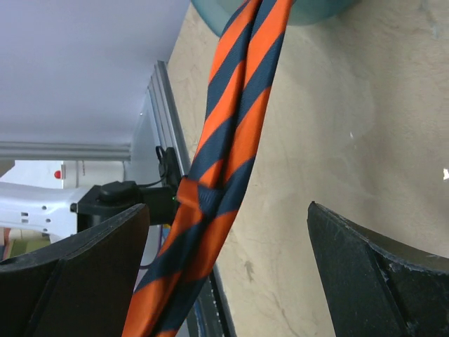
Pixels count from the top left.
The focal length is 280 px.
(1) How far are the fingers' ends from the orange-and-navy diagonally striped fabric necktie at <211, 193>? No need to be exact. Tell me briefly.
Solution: The orange-and-navy diagonally striped fabric necktie at <211, 193> lies roughly 2 in from the fingertips.
